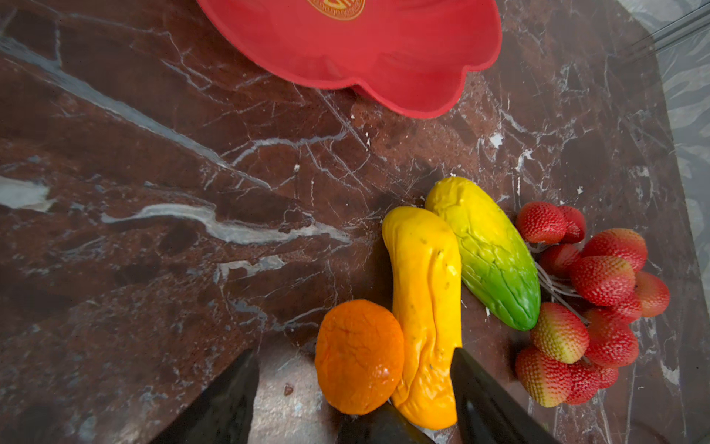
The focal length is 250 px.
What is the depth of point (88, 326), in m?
0.11
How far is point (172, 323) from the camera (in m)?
0.12
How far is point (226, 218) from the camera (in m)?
0.14
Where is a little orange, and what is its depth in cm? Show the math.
Location: (361, 339)
Endpoints: (315, 357), (403, 357)
Apparent size = 403 - 315 = 88 px
Actual size ≈ 4.4 cm
Distance = focal length · actual size / apparent size = 250 · 4.4 / 88 = 12.5 cm
